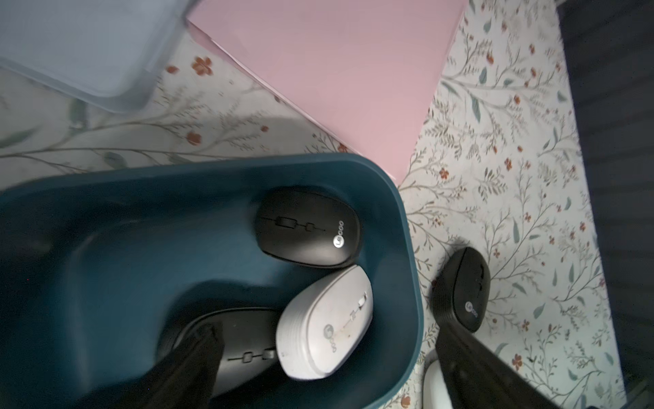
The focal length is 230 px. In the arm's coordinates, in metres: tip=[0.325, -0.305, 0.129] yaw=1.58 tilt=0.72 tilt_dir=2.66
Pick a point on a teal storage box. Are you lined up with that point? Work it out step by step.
Teal storage box: at (123, 246)
Going straight down, the gripper lands at: (277, 287)
Error right in the picture ~ -0.109 m
Error up in the picture ~ 0.034 m
Picture right, in the arm's axes = (cos(yaw), sin(yaw)) = (cos(1.58), sin(1.58)) = (-0.009, 1.000)
Picture up, in the arm's axes = (-sin(yaw), cos(yaw)) = (-1.000, -0.009)
Move = error right * picture right + error up * picture up = -0.109 * (-0.009, 1.000) + 0.034 * (-1.000, -0.009) = (-0.033, -0.109) m
New position = tip + move = (0.325, -0.305) + (-0.033, -0.109) = (0.292, -0.414) m
Distance to move = sqrt((-0.033)**2 + (-0.109)**2) = 0.114 m
Lined up (within 0.02 m)? 0.114 >= 0.02, so no
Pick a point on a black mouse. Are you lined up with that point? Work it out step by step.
Black mouse: at (307, 226)
Going straight down, the gripper lands at: (277, 287)
Error right in the picture ~ 0.017 m
Error up in the picture ~ 0.047 m
Picture right, in the arm's axes = (cos(yaw), sin(yaw)) = (cos(1.58), sin(1.58)) = (-0.009, 1.000)
Picture up, in the arm's axes = (-sin(yaw), cos(yaw)) = (-1.000, -0.009)
Move = error right * picture right + error up * picture up = 0.017 * (-0.009, 1.000) + 0.047 * (-1.000, -0.009) = (-0.047, 0.017) m
New position = tip + move = (0.325, -0.305) + (-0.047, 0.017) = (0.278, -0.288) m
Distance to move = sqrt((-0.047)**2 + 0.017**2) = 0.050 m
Lined up (within 0.02 m)? 0.050 >= 0.02, so no
